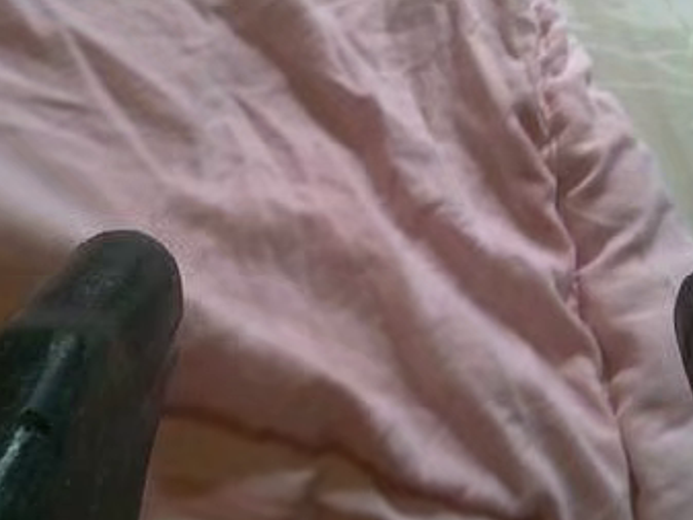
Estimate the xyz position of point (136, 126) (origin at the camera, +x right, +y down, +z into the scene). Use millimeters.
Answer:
(-57, -37, 225)

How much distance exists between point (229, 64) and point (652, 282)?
0.14 m

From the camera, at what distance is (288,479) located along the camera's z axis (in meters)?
0.19

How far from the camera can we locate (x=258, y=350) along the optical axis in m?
0.20

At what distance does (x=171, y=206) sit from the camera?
214 millimetres

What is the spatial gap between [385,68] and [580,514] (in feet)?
0.47

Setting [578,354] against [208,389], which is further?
[578,354]

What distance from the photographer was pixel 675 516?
20.4 centimetres

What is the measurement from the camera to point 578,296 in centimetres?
23.6

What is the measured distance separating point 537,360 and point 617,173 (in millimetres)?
71

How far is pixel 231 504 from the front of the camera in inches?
7.58

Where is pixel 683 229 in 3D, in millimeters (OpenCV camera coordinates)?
(103, -10, 250)

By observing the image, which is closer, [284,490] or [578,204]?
[284,490]

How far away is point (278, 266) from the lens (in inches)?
8.42

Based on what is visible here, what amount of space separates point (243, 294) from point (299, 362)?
0.02 meters

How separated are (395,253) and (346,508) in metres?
0.07

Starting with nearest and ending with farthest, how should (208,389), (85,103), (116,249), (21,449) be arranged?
(21,449) → (116,249) → (208,389) → (85,103)

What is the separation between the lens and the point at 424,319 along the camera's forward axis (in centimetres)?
21.6

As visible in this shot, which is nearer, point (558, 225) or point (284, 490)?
point (284, 490)

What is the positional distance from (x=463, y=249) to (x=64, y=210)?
106 millimetres

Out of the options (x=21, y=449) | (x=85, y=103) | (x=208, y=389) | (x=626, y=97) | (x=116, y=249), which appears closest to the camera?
(x=21, y=449)

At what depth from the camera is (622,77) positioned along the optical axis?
31.6cm

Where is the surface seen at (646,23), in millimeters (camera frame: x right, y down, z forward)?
(127, -100, 342)
